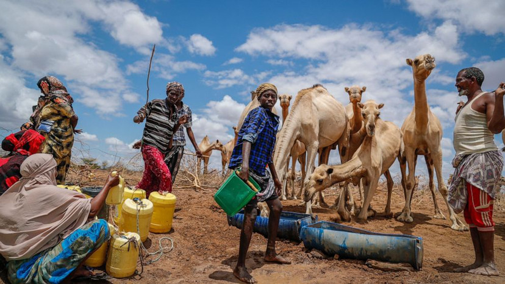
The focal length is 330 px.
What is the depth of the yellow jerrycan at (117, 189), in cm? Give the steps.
Edges: (116, 171), (109, 205)
Real size: about 39.7 cm
Size in pixels = sqrt((116 - 109)^2 + (205 - 171)^2) = 35 px
Depth = focal length * real size / size in pixels = 330 * 39.7 / 35 = 374.3 cm
